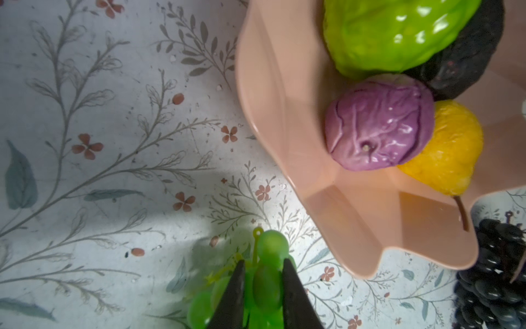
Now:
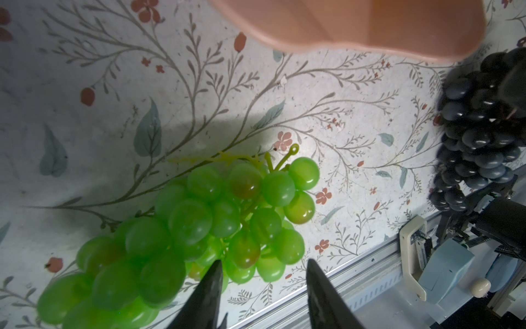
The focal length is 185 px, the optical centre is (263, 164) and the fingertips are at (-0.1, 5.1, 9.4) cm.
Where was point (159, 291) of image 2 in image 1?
out of view
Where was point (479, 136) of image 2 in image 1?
[490, 289]
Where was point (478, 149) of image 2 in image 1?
[492, 300]
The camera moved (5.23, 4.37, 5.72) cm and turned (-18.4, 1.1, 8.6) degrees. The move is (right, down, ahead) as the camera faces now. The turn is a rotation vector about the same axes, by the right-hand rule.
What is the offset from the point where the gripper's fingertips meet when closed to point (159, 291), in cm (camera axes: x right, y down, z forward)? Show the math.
In image 1: out of view, so can't triangulate
Depth by eye ≈ 7.5 cm
Right of the camera ≈ -4.2 cm
Down from the camera ≈ 4.8 cm
From the fingertips = (right, down, depth) - fingertips = (-4.2, 4.8, 7.5) - (-0.1, 5.1, 9.4) = (-4.1, -0.3, -1.9) cm
Would the fingertips close on that exact spot? maybe
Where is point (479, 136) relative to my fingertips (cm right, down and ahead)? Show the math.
In image 1: (490, 289)
Lens distortion: small, but non-square pixels can throw off triangulation
Depth by eye ≈ 17.2 cm
Right of the camera ≈ 20.2 cm
Down from the camera ≈ -2.5 cm
From the fingertips = (right, down, depth) - fingertips = (20.2, -2.5, 17.2) - (-0.1, 5.1, 9.4) = (20.3, -7.6, 7.8) cm
Would the fingertips close on that exact spot? no
